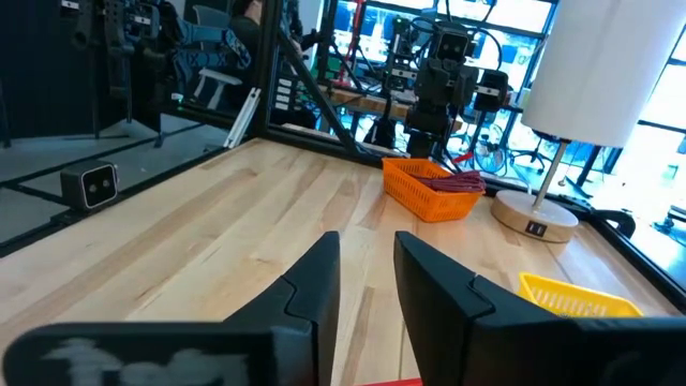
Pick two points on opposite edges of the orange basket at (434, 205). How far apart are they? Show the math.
True span ≈ 16.4 cm
Edges: (382, 165), (467, 214)
Span in pixels = √((467 - 382)² + (214 - 165)²) = 98 px
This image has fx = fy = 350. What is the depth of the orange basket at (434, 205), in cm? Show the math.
Depth = focal length · true span / span in pixels = 350 · 16.4 / 98 = 58.6 cm
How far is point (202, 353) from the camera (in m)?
0.04
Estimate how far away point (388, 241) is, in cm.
47.5
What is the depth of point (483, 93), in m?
0.55
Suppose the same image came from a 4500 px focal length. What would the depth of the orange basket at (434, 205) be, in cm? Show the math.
Depth = focal length · true span / span in pixels = 4500 · 16.4 / 98 = 753.1 cm
